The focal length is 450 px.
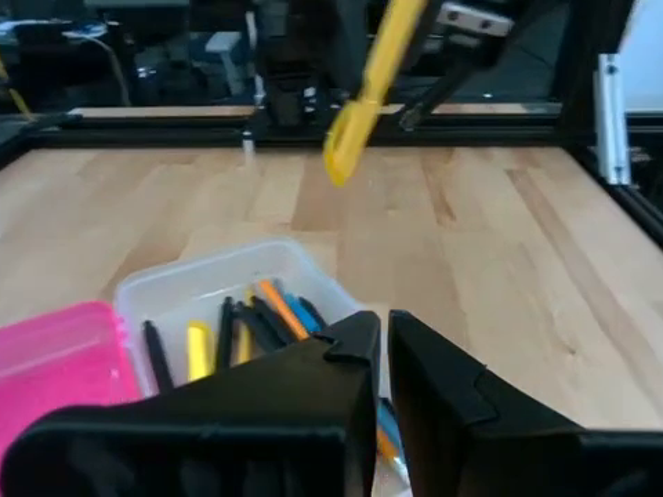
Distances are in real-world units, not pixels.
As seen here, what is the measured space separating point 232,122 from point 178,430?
0.650 metres

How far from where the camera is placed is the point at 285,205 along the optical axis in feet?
1.536

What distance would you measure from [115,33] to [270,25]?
0.635 metres

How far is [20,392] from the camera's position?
0.884 feet

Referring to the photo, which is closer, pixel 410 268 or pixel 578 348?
pixel 578 348

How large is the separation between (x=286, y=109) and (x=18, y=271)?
35.0cm

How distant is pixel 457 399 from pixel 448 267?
0.322 m

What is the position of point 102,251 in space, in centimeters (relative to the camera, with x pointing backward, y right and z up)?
(-40.2, -20.8, -0.3)

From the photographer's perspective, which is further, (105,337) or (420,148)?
(420,148)

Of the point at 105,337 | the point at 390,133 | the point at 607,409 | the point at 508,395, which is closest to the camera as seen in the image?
the point at 508,395

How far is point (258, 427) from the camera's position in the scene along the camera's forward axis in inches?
1.41

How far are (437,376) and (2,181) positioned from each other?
0.628 metres

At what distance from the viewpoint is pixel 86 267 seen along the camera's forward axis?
38.4 centimetres

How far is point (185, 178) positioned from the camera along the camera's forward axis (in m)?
0.527

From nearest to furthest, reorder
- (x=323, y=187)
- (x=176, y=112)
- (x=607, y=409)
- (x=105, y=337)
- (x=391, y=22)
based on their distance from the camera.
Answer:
(x=391, y=22) → (x=607, y=409) → (x=105, y=337) → (x=323, y=187) → (x=176, y=112)

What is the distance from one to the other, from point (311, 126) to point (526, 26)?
373mm

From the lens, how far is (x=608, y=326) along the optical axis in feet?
1.029

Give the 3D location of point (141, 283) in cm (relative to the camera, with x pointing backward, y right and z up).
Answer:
(-30.5, -13.1, -2.4)

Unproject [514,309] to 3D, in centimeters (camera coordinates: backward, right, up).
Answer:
(-33.0, 13.5, -4.5)

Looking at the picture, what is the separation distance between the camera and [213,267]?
0.330 meters

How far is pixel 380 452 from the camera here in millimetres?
231

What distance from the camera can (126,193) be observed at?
49.9 cm

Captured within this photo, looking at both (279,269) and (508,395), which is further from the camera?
(279,269)
